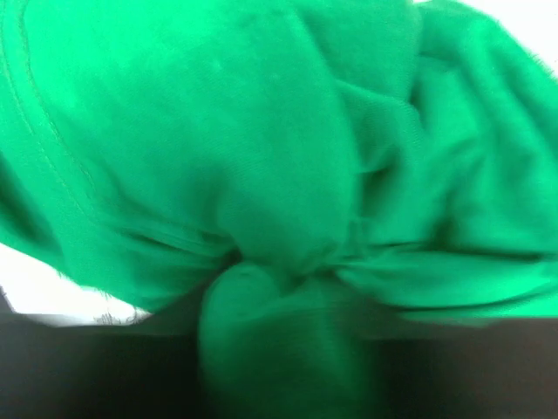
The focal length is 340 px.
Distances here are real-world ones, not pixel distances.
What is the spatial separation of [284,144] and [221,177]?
0.021m

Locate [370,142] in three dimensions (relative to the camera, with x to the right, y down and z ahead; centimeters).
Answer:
(2.8, -2.2, 10.6)

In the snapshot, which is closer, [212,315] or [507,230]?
[212,315]

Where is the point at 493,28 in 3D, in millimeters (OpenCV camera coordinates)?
(73, -63, 115)

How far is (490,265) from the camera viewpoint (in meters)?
0.112

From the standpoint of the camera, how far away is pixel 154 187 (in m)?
0.106

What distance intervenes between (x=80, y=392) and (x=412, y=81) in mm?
115

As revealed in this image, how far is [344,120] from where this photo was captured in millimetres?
99

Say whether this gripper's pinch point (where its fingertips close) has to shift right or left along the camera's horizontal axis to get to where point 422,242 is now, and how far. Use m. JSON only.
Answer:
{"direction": "right", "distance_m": 0.049}

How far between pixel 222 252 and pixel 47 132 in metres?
0.068

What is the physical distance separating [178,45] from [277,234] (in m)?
0.060

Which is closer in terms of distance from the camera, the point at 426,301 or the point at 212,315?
the point at 212,315

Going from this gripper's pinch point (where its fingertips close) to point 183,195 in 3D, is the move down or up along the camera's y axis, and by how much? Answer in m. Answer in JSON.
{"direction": "up", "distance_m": 0.025}

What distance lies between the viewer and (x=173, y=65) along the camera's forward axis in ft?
0.316

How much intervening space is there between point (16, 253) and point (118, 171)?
92 millimetres

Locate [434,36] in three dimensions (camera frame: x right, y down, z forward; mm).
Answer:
(51, -58, 111)

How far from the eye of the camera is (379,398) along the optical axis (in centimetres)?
6.7

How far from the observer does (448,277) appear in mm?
113

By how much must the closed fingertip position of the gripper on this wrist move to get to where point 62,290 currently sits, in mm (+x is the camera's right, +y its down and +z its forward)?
(-100, 17, 9)

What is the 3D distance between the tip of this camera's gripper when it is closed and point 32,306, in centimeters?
11.8

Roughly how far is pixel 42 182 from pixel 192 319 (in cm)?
7.5

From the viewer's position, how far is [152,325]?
6.9cm

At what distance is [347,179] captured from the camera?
10.0 cm

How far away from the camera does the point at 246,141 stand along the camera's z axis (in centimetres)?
9.6

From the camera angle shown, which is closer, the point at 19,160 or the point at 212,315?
the point at 212,315
